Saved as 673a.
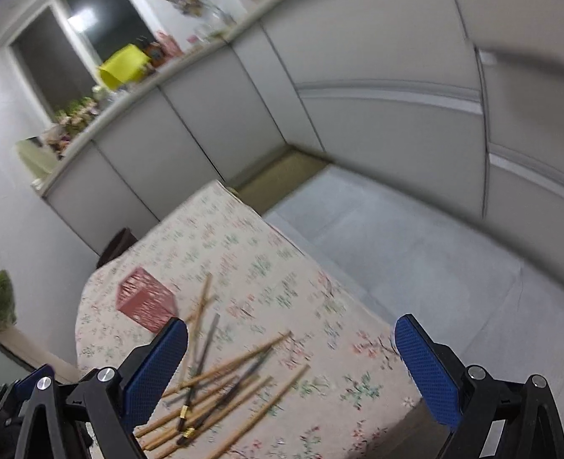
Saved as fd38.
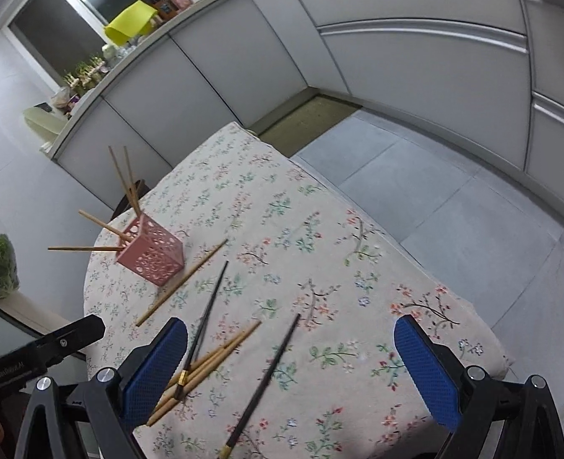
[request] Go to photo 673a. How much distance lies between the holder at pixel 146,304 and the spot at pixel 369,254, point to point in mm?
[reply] 588 mm
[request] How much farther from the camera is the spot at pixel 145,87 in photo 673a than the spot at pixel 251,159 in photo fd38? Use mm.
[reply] 434 mm
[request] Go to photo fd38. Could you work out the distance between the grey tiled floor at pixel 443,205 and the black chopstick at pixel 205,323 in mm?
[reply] 575 mm
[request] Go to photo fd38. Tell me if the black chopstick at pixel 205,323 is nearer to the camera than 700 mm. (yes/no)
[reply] yes
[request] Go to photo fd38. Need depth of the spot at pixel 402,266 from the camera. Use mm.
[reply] 207 mm
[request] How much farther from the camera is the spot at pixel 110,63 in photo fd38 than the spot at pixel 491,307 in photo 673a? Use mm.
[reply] 682 mm
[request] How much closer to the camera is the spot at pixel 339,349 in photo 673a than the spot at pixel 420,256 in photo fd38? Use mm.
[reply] 255 mm
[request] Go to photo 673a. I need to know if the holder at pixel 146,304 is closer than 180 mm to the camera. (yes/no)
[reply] no
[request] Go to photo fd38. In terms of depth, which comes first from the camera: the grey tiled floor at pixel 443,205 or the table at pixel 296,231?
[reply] the table
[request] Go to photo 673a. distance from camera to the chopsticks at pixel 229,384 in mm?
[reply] 283 mm
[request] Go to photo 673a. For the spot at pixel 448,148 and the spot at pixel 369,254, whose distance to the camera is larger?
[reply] the spot at pixel 369,254
